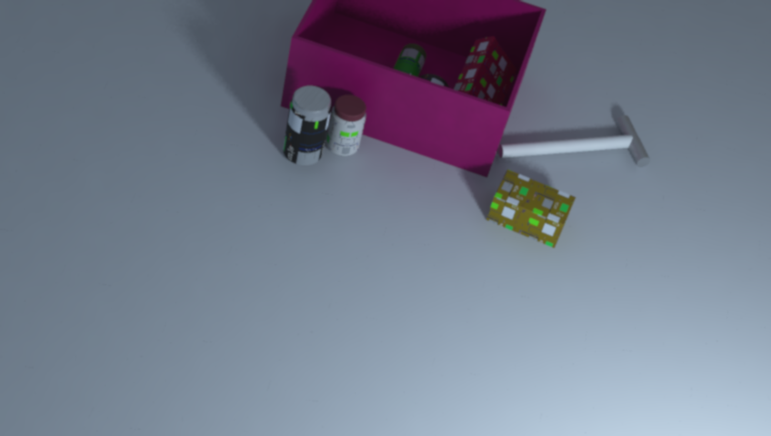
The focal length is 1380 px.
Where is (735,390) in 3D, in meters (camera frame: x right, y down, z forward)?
(0.577, 0.284, 2.282)

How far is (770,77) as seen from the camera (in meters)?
2.829

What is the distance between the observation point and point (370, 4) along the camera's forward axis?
2.683 metres

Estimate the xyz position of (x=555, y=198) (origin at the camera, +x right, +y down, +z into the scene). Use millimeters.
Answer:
(295, -34, 2408)

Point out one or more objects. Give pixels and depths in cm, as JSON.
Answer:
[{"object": "jar", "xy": [306, 125], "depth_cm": 236.2}]

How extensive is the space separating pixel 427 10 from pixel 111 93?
62.3 cm

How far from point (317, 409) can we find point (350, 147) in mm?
540

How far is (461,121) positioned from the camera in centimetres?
242.5

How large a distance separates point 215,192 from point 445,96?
42.9 cm

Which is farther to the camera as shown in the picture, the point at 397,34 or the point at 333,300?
the point at 397,34

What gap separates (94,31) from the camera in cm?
257.5

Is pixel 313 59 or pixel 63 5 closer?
pixel 313 59

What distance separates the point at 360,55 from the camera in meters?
2.653

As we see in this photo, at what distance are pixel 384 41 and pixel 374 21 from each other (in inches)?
1.92

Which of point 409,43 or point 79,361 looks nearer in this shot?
point 79,361

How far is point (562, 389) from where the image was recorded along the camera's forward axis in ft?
7.293

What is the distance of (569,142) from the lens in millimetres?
2564

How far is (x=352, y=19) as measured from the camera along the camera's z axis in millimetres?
2718
